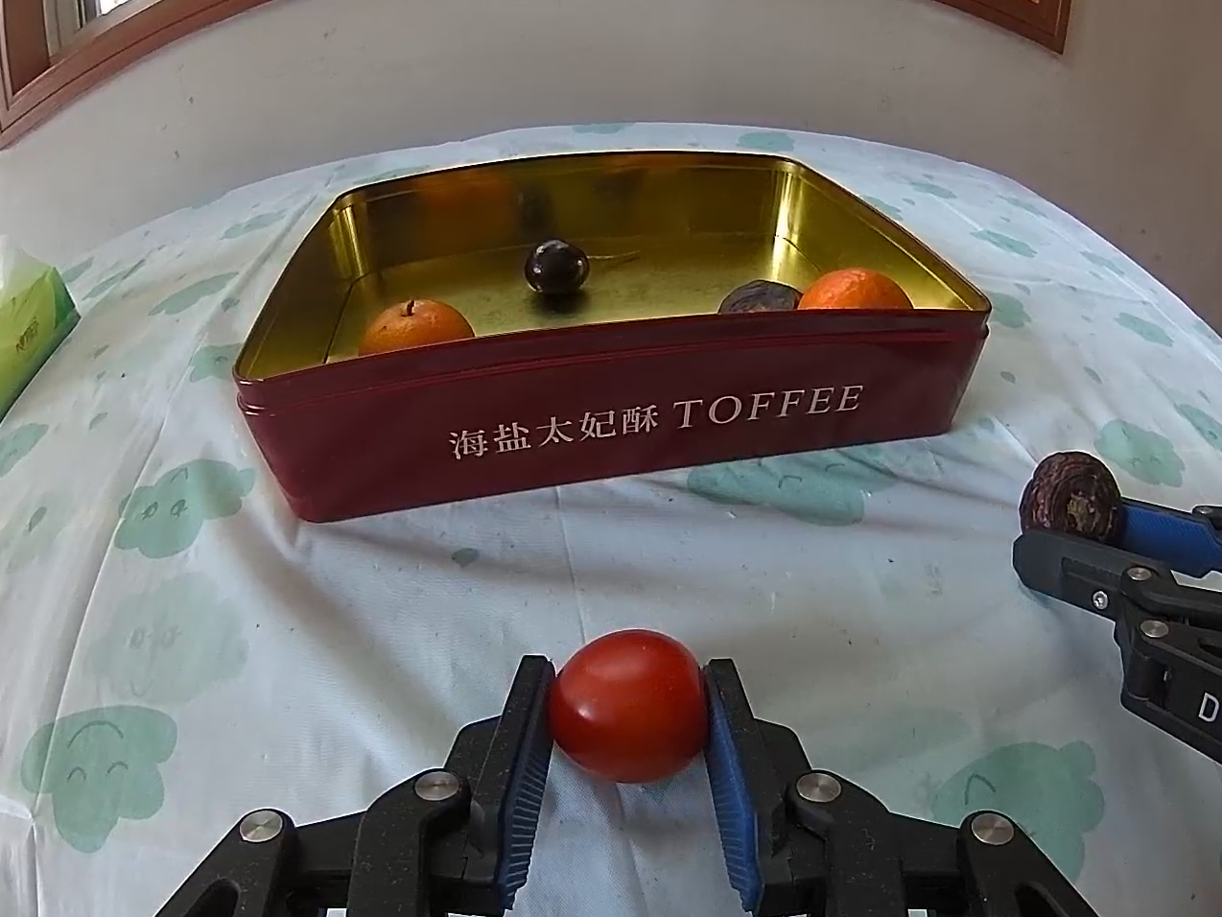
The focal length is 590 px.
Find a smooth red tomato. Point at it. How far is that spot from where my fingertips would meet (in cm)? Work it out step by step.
Where the fingertips would meet: pixel (624, 674), depth ~ 13.1 cm
Smooth red tomato: pixel (629, 700), depth ~ 10.1 cm
Ahead = object depth - fingertip depth = 10.1 - 13.1 = -3.0 cm
Right of the fingertips ~ 0.1 cm
Down from the fingertips ~ -0.3 cm
Straight-line distance = sqrt(ahead**2 + right**2 + down**2) = sqrt((-3.0)**2 + 0.1**2 + (-0.3)**2) = 3.0 cm
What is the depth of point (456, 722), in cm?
12.3
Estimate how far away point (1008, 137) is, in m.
0.599
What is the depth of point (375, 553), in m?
0.153
